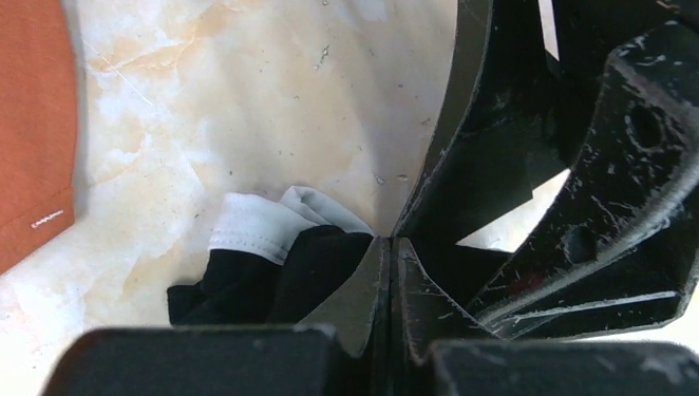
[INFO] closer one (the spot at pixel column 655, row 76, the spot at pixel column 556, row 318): the spot at pixel column 655, row 76
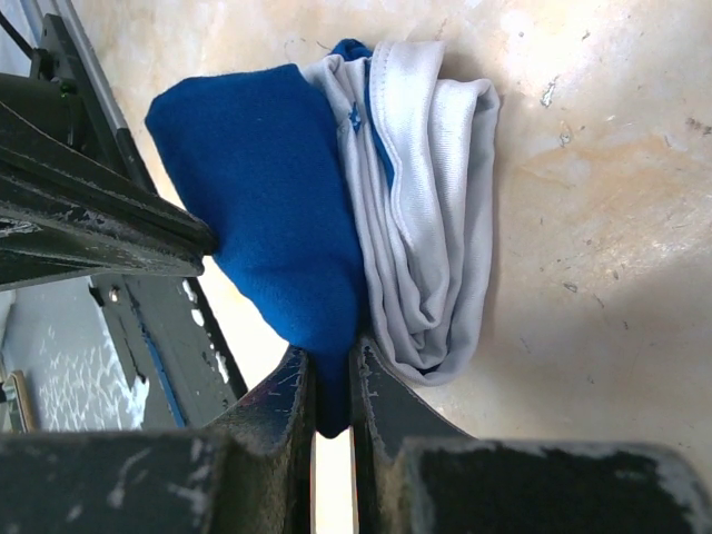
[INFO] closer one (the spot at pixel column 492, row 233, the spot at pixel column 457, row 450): the spot at pixel column 457, row 450
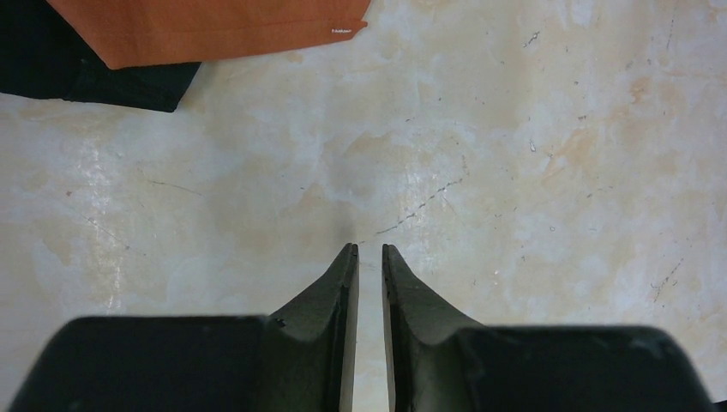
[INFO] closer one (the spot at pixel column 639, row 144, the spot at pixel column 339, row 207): the spot at pixel column 339, row 207
